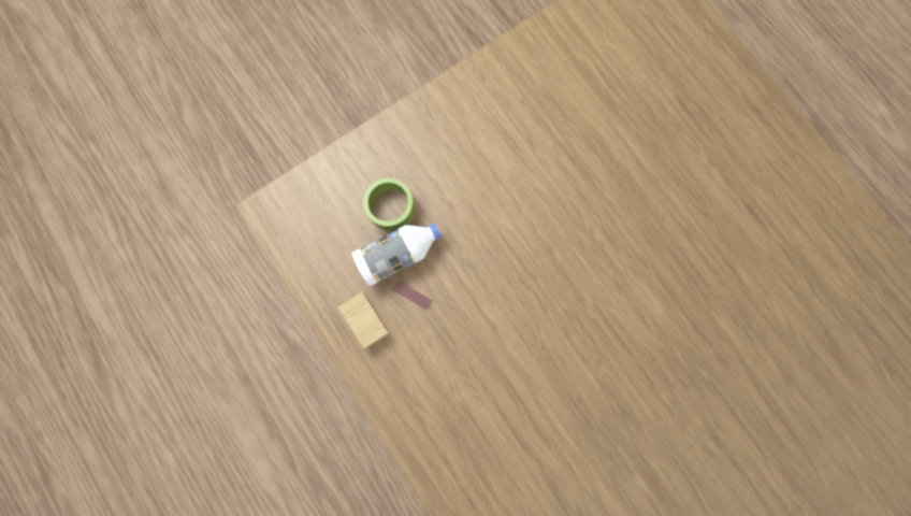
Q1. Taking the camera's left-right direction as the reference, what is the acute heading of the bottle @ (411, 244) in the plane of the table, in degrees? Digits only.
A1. 27

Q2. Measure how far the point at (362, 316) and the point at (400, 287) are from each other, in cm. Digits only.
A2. 9.1

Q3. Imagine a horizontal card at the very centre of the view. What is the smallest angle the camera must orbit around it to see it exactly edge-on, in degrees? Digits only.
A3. 80

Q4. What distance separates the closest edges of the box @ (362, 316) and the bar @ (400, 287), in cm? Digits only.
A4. 4.7

